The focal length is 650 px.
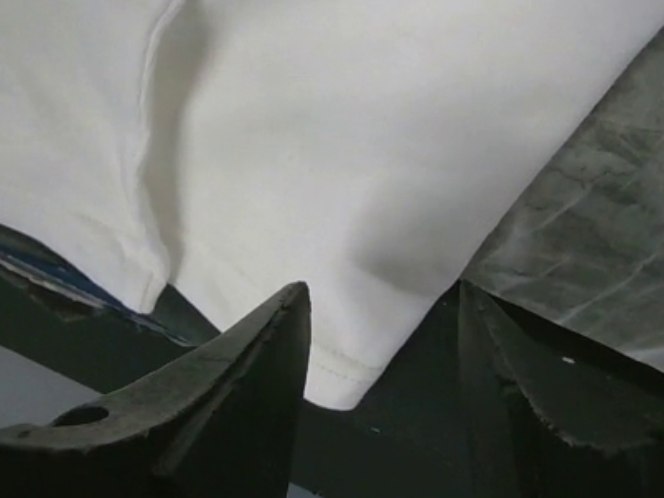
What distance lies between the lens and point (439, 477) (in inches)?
8.59

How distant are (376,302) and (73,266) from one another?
10.7cm

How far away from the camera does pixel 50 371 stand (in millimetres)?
273

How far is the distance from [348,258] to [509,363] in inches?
3.10

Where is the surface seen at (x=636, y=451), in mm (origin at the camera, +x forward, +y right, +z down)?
(39, 19, 13)

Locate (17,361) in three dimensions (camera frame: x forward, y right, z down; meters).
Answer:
(0.277, -0.126, 0.045)

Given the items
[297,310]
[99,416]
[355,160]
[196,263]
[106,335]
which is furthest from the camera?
[106,335]

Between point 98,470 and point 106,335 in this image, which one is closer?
point 98,470

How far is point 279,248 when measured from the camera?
0.575ft

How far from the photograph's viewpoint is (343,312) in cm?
17.8

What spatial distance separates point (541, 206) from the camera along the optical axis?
15.0 centimetres

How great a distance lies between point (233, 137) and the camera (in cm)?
16.3

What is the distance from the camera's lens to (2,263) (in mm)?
234

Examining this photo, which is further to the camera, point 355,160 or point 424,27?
point 355,160

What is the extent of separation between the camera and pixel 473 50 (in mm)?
133

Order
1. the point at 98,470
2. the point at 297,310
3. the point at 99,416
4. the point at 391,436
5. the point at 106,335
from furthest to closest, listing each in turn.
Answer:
1. the point at 106,335
2. the point at 391,436
3. the point at 297,310
4. the point at 99,416
5. the point at 98,470

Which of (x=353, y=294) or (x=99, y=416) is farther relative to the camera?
(x=353, y=294)

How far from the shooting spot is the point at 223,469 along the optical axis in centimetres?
8.6

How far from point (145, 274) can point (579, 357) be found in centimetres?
12.4

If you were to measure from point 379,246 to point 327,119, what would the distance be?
0.034 m

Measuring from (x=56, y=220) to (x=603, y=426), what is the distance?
17.2 cm

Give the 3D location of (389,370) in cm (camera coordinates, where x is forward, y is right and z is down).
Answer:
(19.8, 1.8, 3.7)
